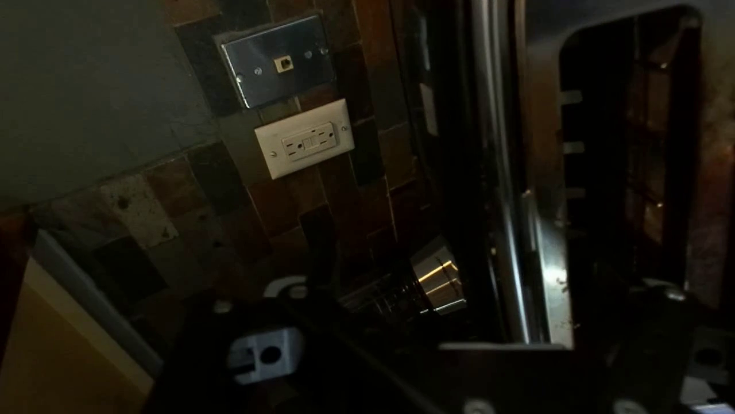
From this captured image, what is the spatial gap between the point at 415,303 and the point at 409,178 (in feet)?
0.68

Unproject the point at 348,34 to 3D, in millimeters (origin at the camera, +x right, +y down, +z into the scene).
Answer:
(-26, -205, 499)

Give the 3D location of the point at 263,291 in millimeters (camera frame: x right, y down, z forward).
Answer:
(-166, 129, 655)

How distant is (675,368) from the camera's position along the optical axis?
7.9cm

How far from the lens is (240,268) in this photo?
2.006ft

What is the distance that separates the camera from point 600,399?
72 mm

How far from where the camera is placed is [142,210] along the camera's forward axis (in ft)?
1.66

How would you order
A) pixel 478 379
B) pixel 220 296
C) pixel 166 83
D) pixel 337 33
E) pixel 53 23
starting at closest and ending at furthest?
pixel 478 379, pixel 53 23, pixel 166 83, pixel 337 33, pixel 220 296

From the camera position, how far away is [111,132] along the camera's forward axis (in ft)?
1.47

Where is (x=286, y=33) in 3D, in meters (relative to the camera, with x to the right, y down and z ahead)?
(-0.093, -0.194, 0.467)

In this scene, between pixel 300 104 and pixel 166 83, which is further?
pixel 300 104

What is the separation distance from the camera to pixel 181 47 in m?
0.43

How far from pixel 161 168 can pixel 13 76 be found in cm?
15.2

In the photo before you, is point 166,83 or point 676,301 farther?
point 166,83

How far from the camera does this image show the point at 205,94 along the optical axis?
1.529 feet

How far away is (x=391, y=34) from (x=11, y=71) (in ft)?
1.28

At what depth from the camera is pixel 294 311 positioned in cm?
10.7

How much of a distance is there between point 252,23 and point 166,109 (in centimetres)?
13.1

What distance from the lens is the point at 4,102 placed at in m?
0.40

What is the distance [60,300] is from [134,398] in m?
0.16

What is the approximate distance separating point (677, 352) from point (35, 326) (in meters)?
0.52

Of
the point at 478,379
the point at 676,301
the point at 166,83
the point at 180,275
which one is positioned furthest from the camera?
the point at 180,275

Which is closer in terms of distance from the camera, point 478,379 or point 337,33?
point 478,379
